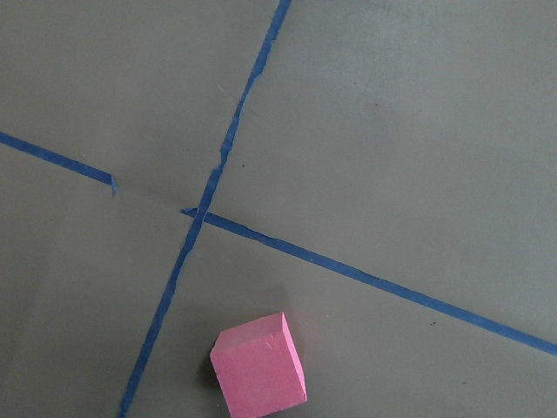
Question: Estimate the camera's range to pixel (270, 230).
Answer: 37.8 centimeters

Question: Checking: how far is pixel (538, 263) from my camera right now?
Answer: 37.8 centimeters

Question: Less than 20 centimeters from the camera: is that where pixel (533, 258) is?
Answer: no

Question: How far is pixel (533, 258) to pixel (262, 205)?
Answer: 26.0 centimeters

Question: Give the depth of pixel (262, 205) relative to the camera.
Answer: 37.7 centimeters

Question: Is distance camera to pixel (156, 69) smaller than 20 centimeters?
Answer: no

